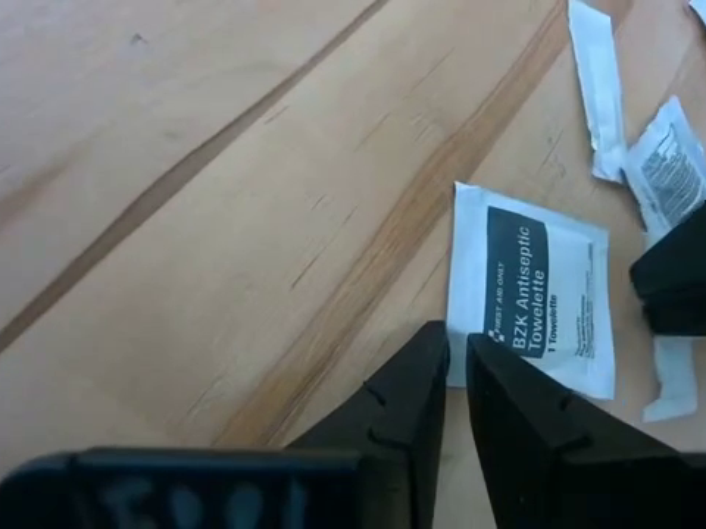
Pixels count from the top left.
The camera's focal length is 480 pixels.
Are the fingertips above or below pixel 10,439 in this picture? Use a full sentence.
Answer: The fingertips appear above pixel 10,439 in the picture.
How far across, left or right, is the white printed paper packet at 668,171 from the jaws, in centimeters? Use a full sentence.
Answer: I need to move sideways to line up with the white printed paper packet at 668,171, and the move is 8.4 cm to the right.
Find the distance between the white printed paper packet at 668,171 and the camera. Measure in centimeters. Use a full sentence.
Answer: The white printed paper packet at 668,171 has a depth from the camera of 16.8 cm.
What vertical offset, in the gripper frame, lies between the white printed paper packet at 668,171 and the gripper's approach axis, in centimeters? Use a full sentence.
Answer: In the gripper frame, the vertical correction needed to align with the white printed paper packet at 668,171 is 3.1 cm up.
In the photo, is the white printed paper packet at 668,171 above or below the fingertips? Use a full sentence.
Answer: In the photo, the white printed paper packet at 668,171 is above the fingertips.
